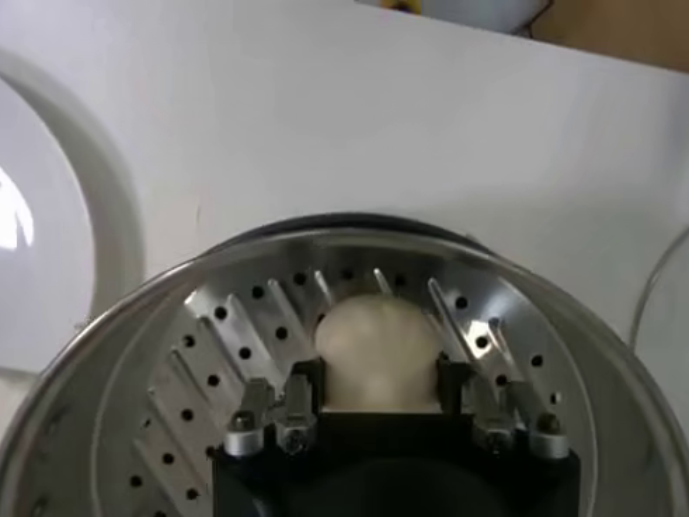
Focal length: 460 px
Say the depth of the spot at pixel (45, 256). [centimeters] Tell me briefly. -> 37.5 centimeters from the camera.
Compared with the spot at pixel (164, 430), is the spot at pixel (327, 89) closer to the camera? Write 1 for yes and 0 for no. -> 0
Tell me by how much the spot at pixel (459, 173) is farther from the camera than the spot at pixel (618, 498). [centimeters] Tell me briefly. -> About 13.5 centimeters further away.
The spot at pixel (459, 173) is how far from the spot at pixel (164, 430), in centimeters? Tell me briefly. -> 28.1 centimeters or so.
